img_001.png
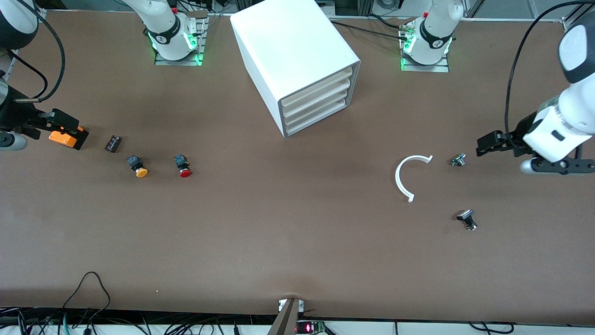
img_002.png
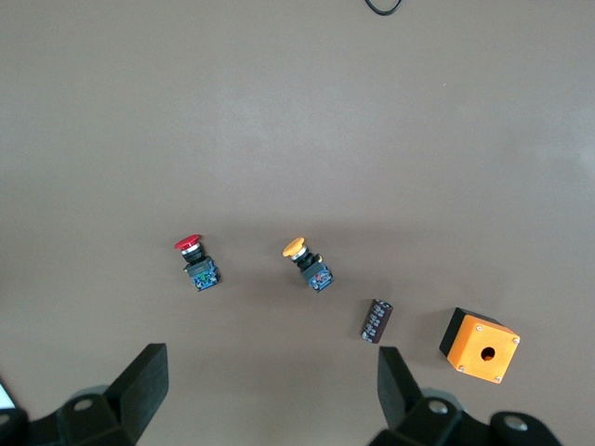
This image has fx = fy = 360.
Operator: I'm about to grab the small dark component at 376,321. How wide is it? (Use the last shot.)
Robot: 1.3in
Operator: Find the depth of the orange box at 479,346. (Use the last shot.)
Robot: 20.2in
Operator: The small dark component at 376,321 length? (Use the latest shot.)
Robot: 2.6in
